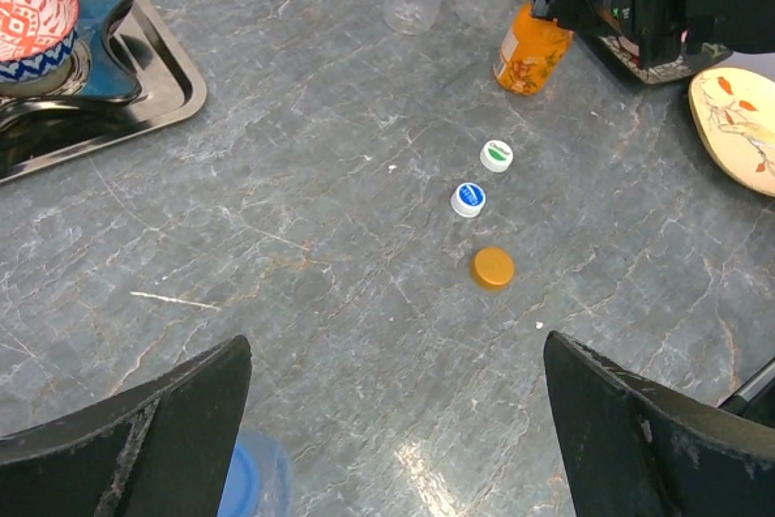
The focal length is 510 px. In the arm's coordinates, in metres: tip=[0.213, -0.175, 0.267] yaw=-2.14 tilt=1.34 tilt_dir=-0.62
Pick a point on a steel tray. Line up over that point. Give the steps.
Steel tray: at (161, 93)
Going straight down, the gripper lands at: (324, 459)
Gap right in the image ~ -0.172 m
Gap up in the image ~ 0.314 m
Image right, in the arm's axes = (cos(yaw), sin(yaw)) = (cos(-2.14), sin(-2.14)) = (-0.539, -0.842)
Image up, in the arm's axes = (-sin(yaw), cos(yaw)) = (0.842, -0.539)
Move = gap right * image right + gap up * image up = -0.172 * (-0.539, -0.842) + 0.314 * (0.842, -0.539) = (0.357, -0.024) m
New position = tip + move = (0.213, -0.175) + (0.357, -0.024) = (0.570, -0.199) m
Length of the move = sqrt(0.357**2 + (-0.024)**2) = 0.358 m
Lined up already (within 0.02 m)? 0.358 >= 0.02, so no
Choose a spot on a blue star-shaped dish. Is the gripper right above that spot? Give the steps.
Blue star-shaped dish: at (102, 67)
Going straight down, the gripper lands at: (324, 459)
Gap right in the image ~ -0.210 m
Gap up in the image ~ 0.301 m
Image right, in the arm's axes = (cos(yaw), sin(yaw)) = (cos(-2.14), sin(-2.14)) = (-0.539, -0.842)
Image up, in the arm's axes = (-sin(yaw), cos(yaw)) = (0.842, -0.539)
Move = gap right * image right + gap up * image up = -0.210 * (-0.539, -0.842) + 0.301 * (0.842, -0.539) = (0.367, 0.015) m
New position = tip + move = (0.213, -0.175) + (0.367, 0.015) = (0.580, -0.160) m
Length of the move = sqrt(0.367**2 + 0.015**2) = 0.367 m
Lined up (within 0.02 m)? 0.367 >= 0.02, so no
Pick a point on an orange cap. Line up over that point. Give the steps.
Orange cap: at (492, 268)
Going straight down, the gripper lands at: (324, 459)
Gap right in the image ~ 0.139 m
Gap up in the image ~ 0.166 m
Image right, in the arm's axes = (cos(yaw), sin(yaw)) = (cos(-2.14), sin(-2.14)) = (-0.539, -0.842)
Image up, in the arm's axes = (-sin(yaw), cos(yaw)) = (0.842, -0.539)
Move = gap right * image right + gap up * image up = 0.139 * (-0.539, -0.842) + 0.166 * (0.842, -0.539) = (0.065, -0.207) m
New position = tip + move = (0.213, -0.175) + (0.065, -0.207) = (0.278, -0.382) m
Length of the move = sqrt(0.065**2 + (-0.207)**2) = 0.217 m
Lined up already (within 0.02 m)? 0.217 >= 0.02, so no
